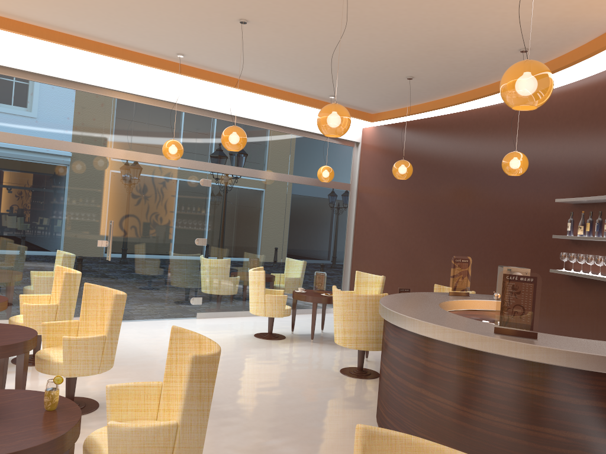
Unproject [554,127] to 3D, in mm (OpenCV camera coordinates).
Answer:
(3328, -1313, 6953)

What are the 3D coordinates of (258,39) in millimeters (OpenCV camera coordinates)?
(-564, -2365, 6627)

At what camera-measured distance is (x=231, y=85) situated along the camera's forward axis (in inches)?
332

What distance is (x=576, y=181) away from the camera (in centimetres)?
649

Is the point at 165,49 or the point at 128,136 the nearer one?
the point at 165,49

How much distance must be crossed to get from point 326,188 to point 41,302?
5796 millimetres

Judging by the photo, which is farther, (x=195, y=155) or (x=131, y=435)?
(x=195, y=155)

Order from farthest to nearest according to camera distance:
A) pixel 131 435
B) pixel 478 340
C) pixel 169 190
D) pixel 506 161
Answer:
pixel 169 190
pixel 506 161
pixel 478 340
pixel 131 435

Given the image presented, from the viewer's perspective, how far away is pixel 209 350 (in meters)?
2.99

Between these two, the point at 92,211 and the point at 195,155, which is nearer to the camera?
the point at 92,211

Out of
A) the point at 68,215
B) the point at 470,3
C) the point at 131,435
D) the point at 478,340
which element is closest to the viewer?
the point at 131,435

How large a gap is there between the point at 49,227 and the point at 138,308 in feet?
5.96

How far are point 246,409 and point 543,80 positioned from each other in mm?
3584

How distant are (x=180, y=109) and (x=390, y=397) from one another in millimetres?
6081

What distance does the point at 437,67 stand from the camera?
282 inches

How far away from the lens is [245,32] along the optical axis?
252 inches

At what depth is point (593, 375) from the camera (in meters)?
3.03

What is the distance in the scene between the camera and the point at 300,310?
10.1 m

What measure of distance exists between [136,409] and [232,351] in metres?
3.73

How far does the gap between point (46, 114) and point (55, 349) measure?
4128 mm

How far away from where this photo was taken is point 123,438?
2.51 metres

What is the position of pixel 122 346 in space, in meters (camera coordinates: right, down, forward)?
(-2.29, 1.51, 6.65)

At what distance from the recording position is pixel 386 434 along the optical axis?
1.82 m
